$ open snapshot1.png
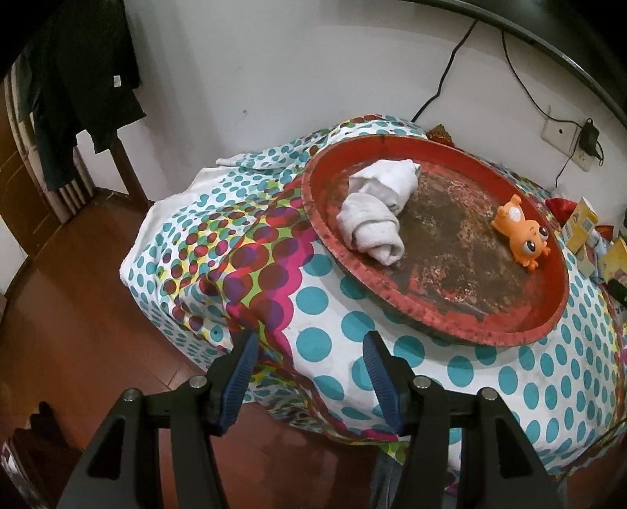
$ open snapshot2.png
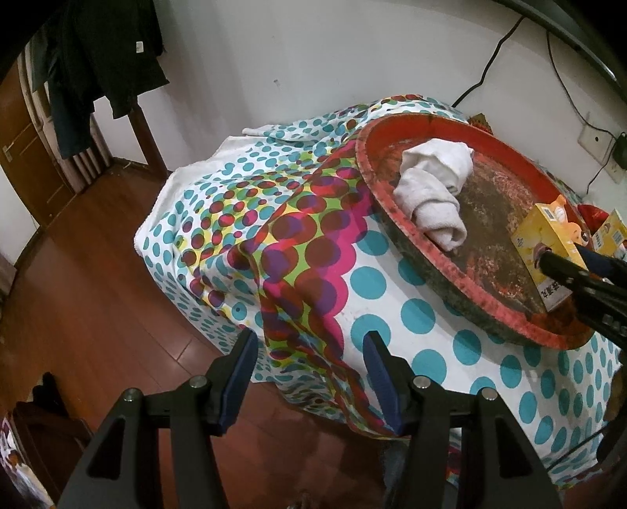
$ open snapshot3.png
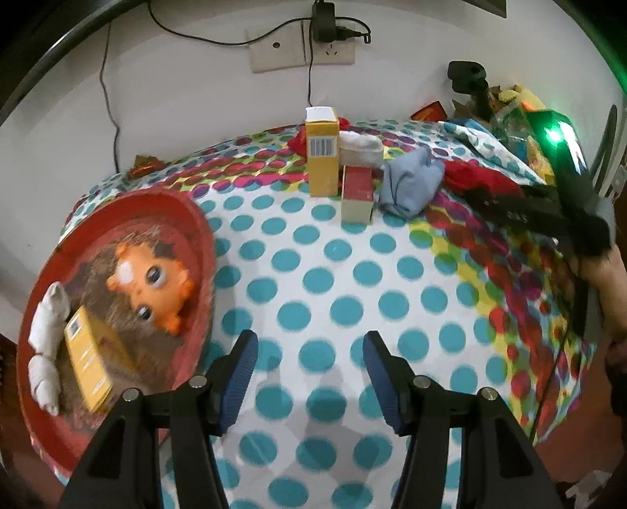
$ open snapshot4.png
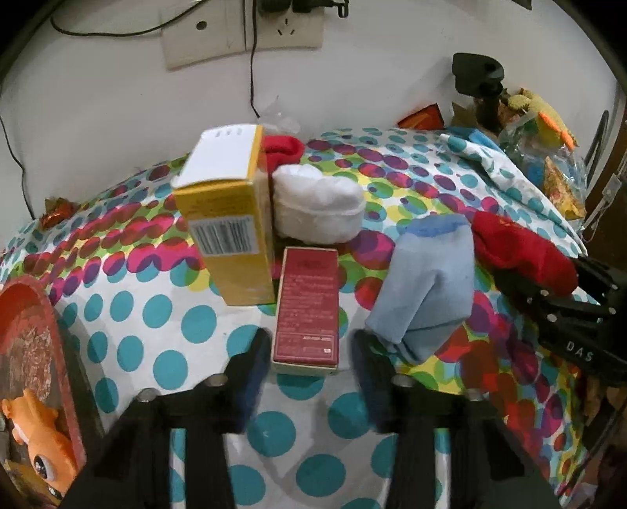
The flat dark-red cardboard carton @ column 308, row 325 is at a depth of 10.2 cm.
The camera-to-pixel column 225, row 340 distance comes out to 12.6 cm.
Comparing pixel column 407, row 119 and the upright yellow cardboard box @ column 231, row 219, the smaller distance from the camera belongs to the upright yellow cardboard box @ column 231, row 219.
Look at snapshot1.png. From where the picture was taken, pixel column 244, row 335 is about 10.7 cm away.
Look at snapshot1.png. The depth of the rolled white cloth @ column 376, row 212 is 19.3 cm.
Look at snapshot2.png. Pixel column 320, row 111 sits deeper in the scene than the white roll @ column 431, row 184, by 35.2 cm.
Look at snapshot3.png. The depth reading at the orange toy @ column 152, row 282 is 14.2 cm.
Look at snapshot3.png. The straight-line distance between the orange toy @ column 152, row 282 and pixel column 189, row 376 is 7.3 cm.
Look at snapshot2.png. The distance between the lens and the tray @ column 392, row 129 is 24.2 cm.
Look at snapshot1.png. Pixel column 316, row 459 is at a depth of 55.1 cm.
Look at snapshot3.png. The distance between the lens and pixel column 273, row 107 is 33.4 cm.
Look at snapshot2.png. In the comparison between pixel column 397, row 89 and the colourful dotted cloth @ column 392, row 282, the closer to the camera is the colourful dotted cloth @ column 392, row 282.
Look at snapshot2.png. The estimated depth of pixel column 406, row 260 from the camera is 16.3 cm.
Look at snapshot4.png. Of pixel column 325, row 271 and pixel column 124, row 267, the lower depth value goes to pixel column 325, row 271.
